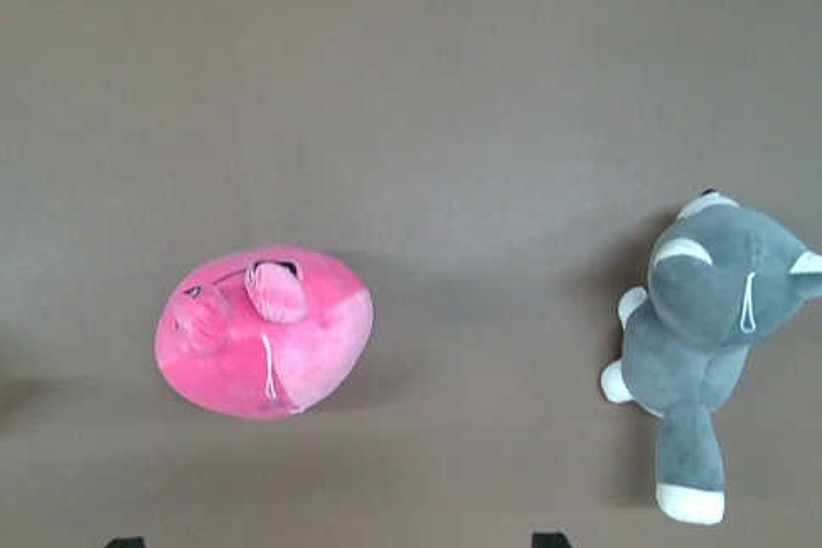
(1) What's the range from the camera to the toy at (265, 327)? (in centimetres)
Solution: 49.0
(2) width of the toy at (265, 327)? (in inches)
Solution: 6.9
